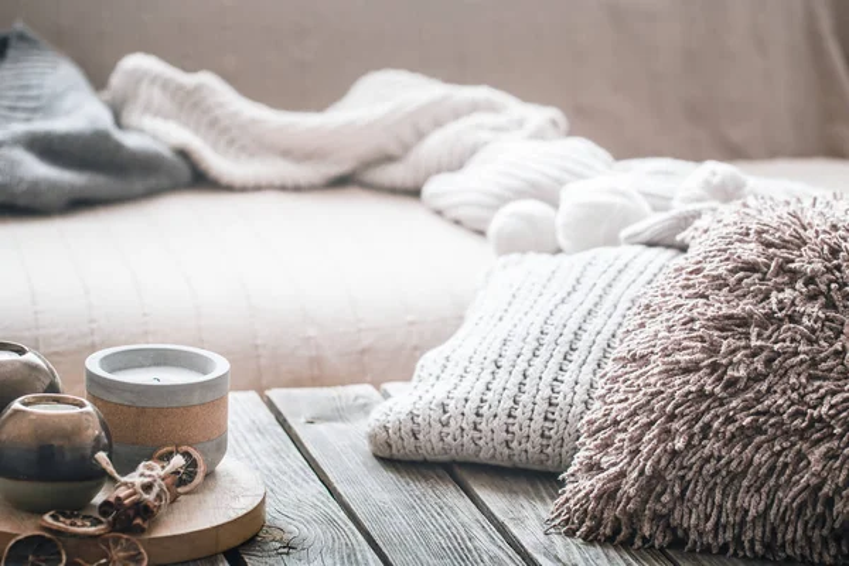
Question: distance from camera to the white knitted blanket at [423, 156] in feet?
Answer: The camera is 7.9 ft from the white knitted blanket at [423, 156].

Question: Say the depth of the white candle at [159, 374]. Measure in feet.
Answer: That's 4.1 ft.

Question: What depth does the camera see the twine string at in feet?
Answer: Maybe 3.8 ft.

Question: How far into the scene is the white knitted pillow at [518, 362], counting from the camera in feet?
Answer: Depth: 4.6 ft.

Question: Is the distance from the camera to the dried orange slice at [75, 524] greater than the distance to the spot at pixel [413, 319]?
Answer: no

